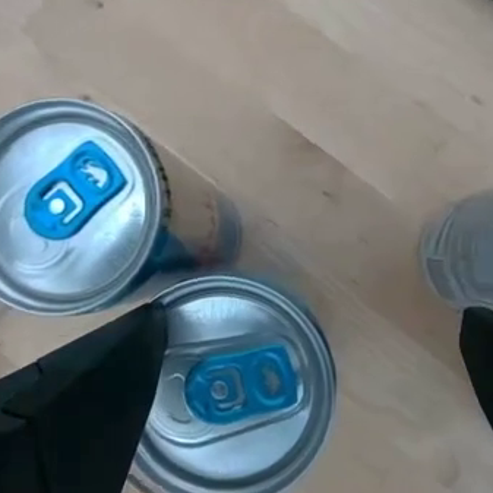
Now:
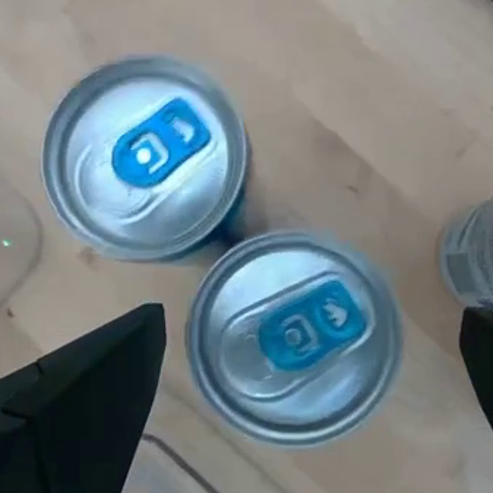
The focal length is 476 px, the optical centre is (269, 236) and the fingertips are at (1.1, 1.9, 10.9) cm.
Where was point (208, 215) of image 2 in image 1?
[129, 263]
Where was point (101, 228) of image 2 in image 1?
[20, 284]
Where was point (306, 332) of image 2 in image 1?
[233, 388]
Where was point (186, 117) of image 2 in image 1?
[98, 161]
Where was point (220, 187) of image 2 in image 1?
[138, 233]
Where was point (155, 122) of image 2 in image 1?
[66, 169]
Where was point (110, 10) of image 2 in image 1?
[70, 24]
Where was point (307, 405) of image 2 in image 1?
[235, 460]
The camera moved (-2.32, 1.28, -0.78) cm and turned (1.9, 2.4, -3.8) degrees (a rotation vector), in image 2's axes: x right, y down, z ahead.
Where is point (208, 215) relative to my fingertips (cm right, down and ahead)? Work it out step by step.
In image 1: (129, 263)
Lens distortion: small
Without the rotation = (129, 263) rotated by (-1.9, -2.4, 3.8) degrees = (105, 269)
Shift in x = 105 - 208 = -103 px
Pixels from centre = 105 - 269 = -164 px
Depth = (focal length × move right - pixels from centre × move ahead) / shift = (476 × (-2.32) - (-164) × (-0.78)) / (-103) = (-1104.32 - 127.92) / (-103) = -1232.24 / (-103) = 12.0 cm
Right of the camera = (x - centre x) × depth / focal length = (208 - 269) × 12.0 / 476 = -1.5 cm
Down from the camera = (y - centre y) × depth / focal length = (215 - 236) × 12.0 / 476 = -0.5 cm
From the fingertips = (right, down, depth) - fingertips = (-1.5, -0.5, 12.0) - (1.1, 1.9, 10.9) = (-2.6, -2.4, 1.1) cm
Is that point where the fingertips would close? no
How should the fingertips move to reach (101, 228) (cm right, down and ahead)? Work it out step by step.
In image 1: (20, 284)
Lens distortion: small
Without the rotation = (20, 284) rotated by (-1.9, -2.4, 3.8) degrees = (-10, 284)
Shift in x = -10 - 101 = -111 px
Pixels from centre = -10 - 269 = -279 px
Depth = (focal length × move right - pixels from centre × move ahead) / shift = (476 × (-2.32) - (-279) × (-0.78)) / (-111) = (-1104.32 - 217.62) / (-111) = -1321.94 / (-111) = 11.9 cm
Right of the camera = (x - centre x) × depth / focal length = (101 - 269) × 11.9 / 476 = -4.2 cm
Down from the camera = (y - centre y) × depth / focal length = (228 - 236) × 11.9 / 476 = -0.2 cm
From the fingertips = (right, down, depth) - fingertips = (-4.2, -0.2, 11.9) - (1.1, 1.9, 10.9) = (-5.3, -2.1, 1.0) cm
Is that point where the fingertips would close? no
